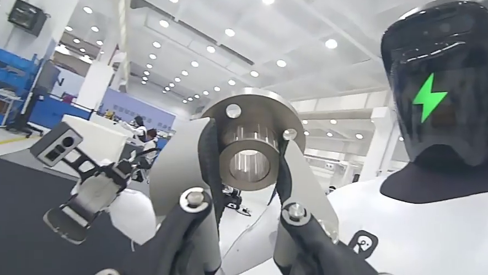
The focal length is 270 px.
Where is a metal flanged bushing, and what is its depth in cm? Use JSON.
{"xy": [253, 120], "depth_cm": 12.5}
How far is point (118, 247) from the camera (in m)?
1.150
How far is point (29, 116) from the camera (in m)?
5.465
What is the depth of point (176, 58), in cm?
802.2
